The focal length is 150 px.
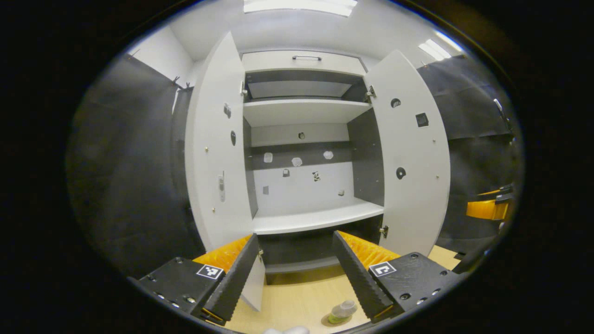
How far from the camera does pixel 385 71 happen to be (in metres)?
0.314

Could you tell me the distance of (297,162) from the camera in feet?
2.189

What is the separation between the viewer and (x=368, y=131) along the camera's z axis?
52.3cm

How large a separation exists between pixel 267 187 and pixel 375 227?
50.6 centimetres

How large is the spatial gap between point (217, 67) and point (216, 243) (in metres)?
0.318

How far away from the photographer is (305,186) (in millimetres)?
672

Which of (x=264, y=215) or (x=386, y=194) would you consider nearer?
(x=386, y=194)

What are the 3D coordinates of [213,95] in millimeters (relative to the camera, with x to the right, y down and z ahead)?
(-133, -133, 182)

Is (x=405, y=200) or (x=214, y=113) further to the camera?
(x=405, y=200)

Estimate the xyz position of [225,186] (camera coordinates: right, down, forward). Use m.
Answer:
(-0.124, 0.035, 0.237)

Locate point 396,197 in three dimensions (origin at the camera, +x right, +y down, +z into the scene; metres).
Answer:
(0.319, 0.106, 0.392)

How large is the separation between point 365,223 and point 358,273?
0.618 meters

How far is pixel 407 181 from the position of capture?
34.2 centimetres

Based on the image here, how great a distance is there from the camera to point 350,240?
0.119 metres

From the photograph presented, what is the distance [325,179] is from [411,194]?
41.1 cm

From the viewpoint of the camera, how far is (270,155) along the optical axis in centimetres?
64.9

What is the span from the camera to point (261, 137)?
2.110 feet

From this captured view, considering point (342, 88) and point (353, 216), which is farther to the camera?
point (342, 88)

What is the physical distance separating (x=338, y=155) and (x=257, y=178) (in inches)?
15.89

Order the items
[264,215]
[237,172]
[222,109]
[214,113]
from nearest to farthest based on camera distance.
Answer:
1. [214,113]
2. [222,109]
3. [237,172]
4. [264,215]

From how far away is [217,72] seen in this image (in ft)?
0.589

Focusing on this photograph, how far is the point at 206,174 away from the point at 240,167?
17.4 cm

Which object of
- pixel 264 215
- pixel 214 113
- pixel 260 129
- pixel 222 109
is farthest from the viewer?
pixel 260 129
